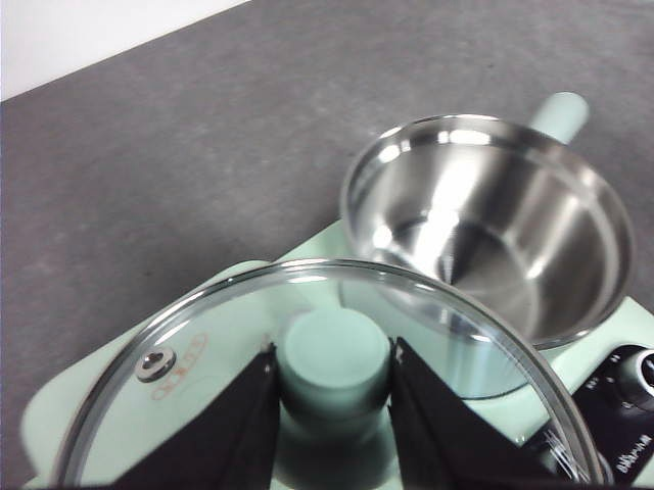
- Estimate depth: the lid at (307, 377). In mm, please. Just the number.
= 106
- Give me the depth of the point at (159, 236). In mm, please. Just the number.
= 409
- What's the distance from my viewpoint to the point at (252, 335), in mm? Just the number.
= 175
